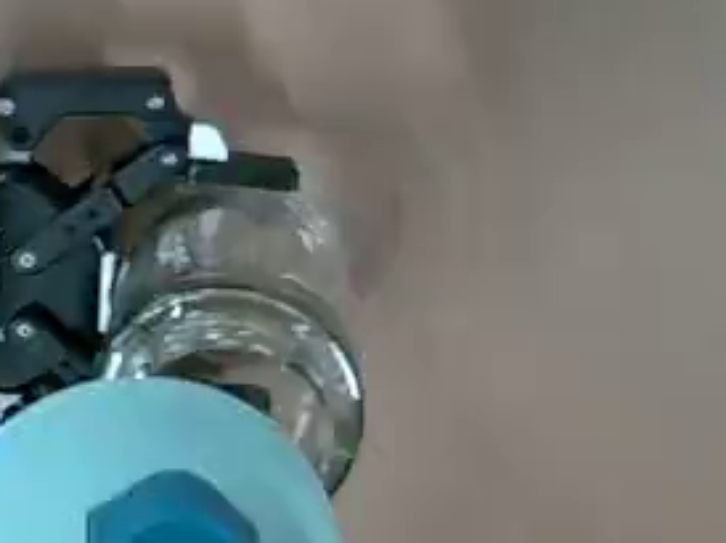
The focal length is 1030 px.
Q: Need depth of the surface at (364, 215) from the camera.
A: 0.391 meters
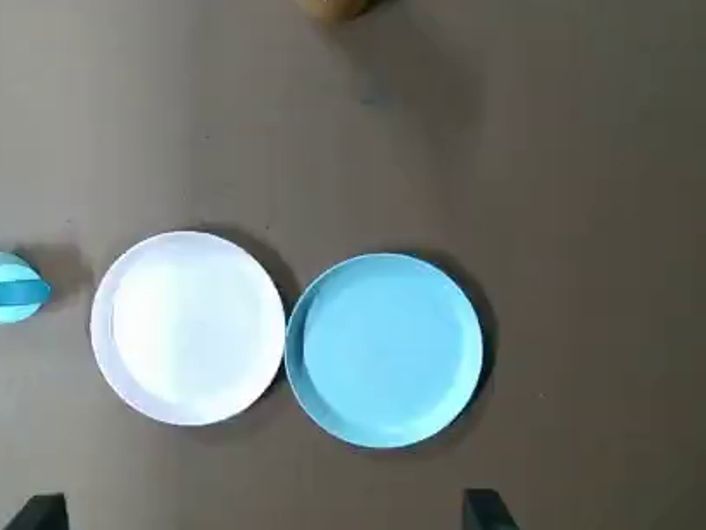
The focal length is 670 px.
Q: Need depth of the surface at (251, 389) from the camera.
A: 0.630 meters
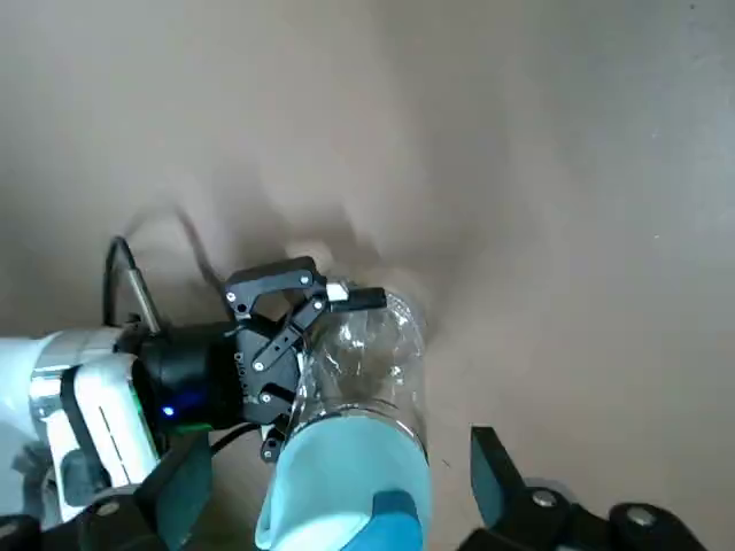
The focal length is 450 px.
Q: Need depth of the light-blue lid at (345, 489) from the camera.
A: 0.149 meters
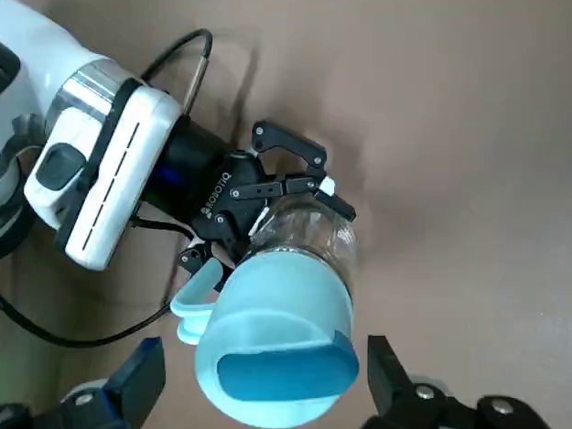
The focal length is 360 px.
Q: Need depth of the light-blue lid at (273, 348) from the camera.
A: 0.127 meters
